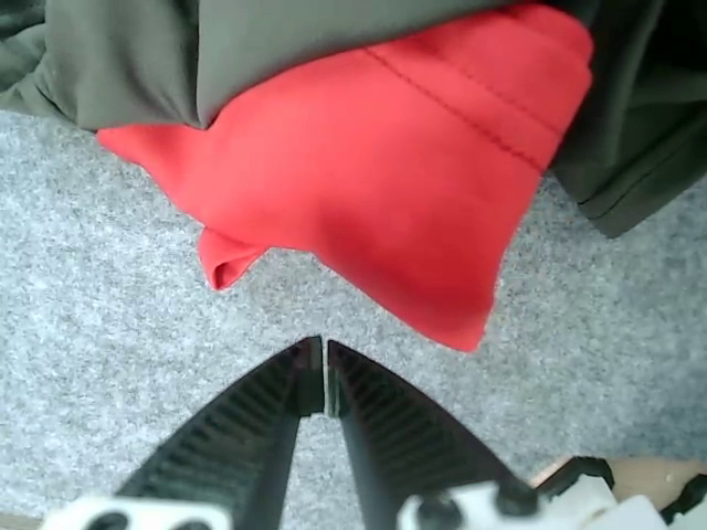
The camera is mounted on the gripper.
Question: Compare the depth of the spot at (548, 190) and the spot at (702, 84); which is closer to the camera?
Answer: spot at (702, 84)

Question: hey which is further back, the spot at (541, 385) or the spot at (451, 315)
Answer: spot at (541, 385)

Question: From the camera, how far is the spot at (674, 156)? (Unit: centimeters) Digits only.
Answer: 16.4

Question: The spot at (579, 304) is how far from the camera? (Unit: centimeters) Digits only.
Answer: 19.2

Question: What's the depth to the spot at (368, 108)? (Unit: centimeters) Digits only.
Answer: 10.3

Question: Any idea how far the spot at (702, 84) is from the spot at (579, 304)? (Unit: centimeters) Digits only.
Answer: 9.9

